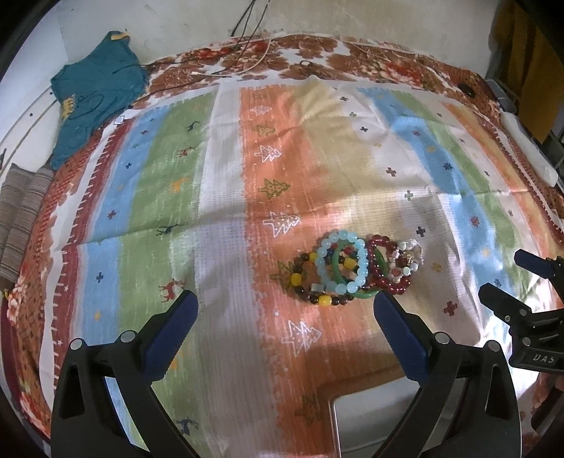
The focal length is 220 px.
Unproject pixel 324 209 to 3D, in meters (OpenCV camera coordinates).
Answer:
(0.048, -0.029, 0.268)

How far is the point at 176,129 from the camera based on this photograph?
1.215 ft

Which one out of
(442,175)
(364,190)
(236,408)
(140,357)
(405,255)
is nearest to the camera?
(140,357)

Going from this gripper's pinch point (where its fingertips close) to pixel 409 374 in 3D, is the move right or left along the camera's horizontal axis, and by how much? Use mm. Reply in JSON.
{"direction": "right", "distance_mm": 50}

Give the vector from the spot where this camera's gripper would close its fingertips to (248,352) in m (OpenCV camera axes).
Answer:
(-0.037, 0.084, 0.059)

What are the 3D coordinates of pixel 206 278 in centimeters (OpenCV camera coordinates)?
(-8.9, 5.2, 22.8)

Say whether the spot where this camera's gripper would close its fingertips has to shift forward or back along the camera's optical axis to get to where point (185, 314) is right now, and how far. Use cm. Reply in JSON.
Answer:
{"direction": "back", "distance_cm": 3.6}

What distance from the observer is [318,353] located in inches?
7.75

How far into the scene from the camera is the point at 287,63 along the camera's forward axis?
530 mm

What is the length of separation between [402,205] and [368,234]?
0.075 metres

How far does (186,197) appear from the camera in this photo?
0.932ft

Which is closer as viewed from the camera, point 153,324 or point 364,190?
point 153,324

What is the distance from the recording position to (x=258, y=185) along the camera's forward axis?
0.300 metres

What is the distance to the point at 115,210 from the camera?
0.910 feet

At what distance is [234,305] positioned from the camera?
21.4 cm

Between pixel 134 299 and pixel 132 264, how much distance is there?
0.048 metres

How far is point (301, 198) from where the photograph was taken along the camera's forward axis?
286 mm

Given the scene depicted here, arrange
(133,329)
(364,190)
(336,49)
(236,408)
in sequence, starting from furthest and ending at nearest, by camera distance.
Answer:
(336,49) → (364,190) → (133,329) → (236,408)

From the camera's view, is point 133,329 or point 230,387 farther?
point 133,329

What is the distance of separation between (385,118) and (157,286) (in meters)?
0.524

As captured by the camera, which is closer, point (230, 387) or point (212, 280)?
point (230, 387)

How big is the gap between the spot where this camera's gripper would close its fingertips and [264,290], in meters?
0.102

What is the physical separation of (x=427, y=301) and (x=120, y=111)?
0.850 meters

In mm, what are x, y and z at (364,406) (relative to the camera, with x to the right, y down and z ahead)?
(59, 131, 116)

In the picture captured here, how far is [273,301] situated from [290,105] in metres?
0.389

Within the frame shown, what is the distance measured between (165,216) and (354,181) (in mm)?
273

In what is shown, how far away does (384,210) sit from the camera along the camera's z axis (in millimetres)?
277
